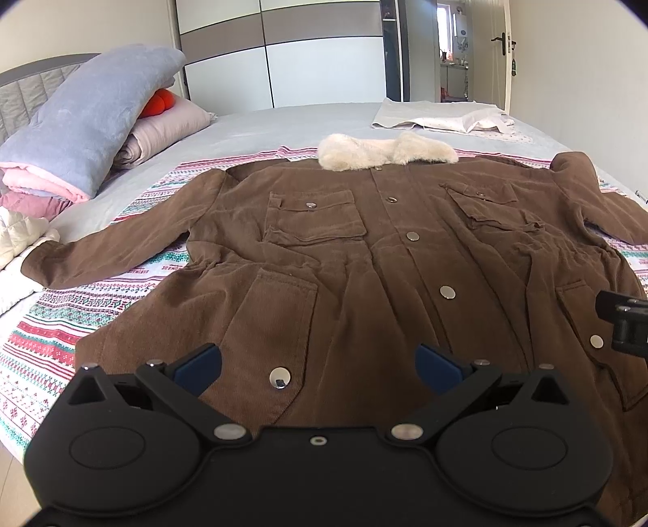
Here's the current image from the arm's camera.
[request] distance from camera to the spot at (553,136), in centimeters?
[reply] Close to 126.8 centimeters.
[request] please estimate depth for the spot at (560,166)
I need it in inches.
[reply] The spot at (560,166) sits about 14.3 inches away.
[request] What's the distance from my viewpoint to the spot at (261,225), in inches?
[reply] 14.9 inches, roughly.
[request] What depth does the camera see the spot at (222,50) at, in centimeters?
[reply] 170.4 centimeters, roughly.
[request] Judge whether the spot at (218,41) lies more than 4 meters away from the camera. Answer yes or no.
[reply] no
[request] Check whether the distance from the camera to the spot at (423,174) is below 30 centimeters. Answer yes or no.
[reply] no
